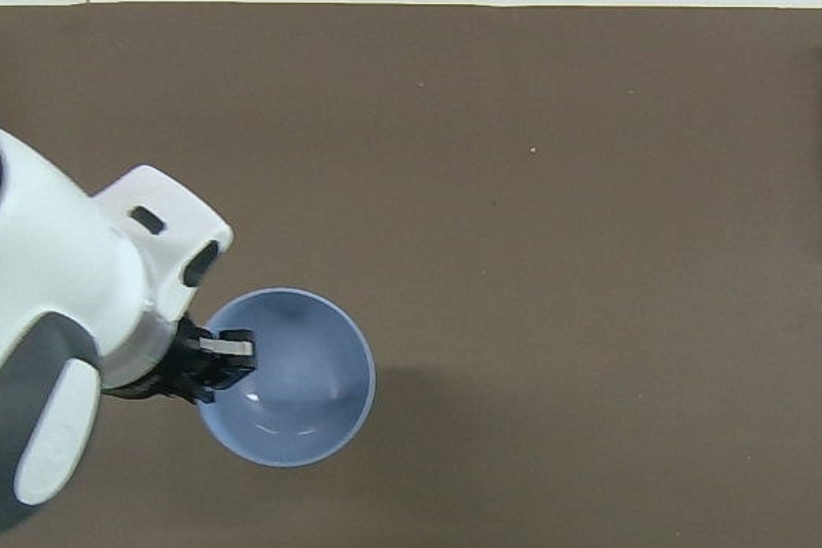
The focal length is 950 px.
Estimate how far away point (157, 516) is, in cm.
84.9
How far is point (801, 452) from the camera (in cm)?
84.9
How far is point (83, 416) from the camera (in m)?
0.45
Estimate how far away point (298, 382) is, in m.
0.77
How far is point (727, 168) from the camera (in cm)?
88.5
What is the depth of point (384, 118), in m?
0.89
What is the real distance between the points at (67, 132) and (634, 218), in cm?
53.4
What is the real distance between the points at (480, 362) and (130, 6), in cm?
47.4
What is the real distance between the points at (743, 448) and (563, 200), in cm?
28.0
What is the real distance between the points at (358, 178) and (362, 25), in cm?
14.5
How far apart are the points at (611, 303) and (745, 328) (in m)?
0.12
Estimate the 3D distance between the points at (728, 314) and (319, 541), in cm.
42.4
